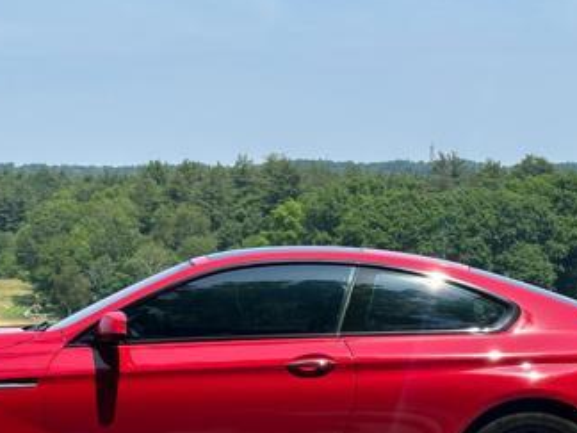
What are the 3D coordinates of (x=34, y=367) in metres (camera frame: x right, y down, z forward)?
(-1.15, 0.69, 6.36)

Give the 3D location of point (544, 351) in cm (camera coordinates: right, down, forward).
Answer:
(116, 62, 648)

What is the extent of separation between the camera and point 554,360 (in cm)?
646

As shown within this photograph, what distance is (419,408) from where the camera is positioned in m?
6.36

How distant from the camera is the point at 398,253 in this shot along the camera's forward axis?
22.2 feet

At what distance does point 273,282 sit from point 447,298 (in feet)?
2.69

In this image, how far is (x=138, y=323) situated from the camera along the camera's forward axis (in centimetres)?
651

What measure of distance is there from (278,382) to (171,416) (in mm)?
503

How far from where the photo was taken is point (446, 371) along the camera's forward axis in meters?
6.40

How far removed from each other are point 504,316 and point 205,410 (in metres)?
1.47

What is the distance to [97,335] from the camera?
6.28 m

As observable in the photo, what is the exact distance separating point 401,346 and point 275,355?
579 mm

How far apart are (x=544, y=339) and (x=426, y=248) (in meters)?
72.6

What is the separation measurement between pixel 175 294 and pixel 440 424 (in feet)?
4.44

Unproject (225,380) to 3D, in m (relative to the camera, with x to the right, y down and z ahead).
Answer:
(-0.28, 0.74, 6.33)

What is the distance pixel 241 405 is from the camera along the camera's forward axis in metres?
6.31

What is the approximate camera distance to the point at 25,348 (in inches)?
254

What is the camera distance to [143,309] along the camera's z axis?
6.53 m
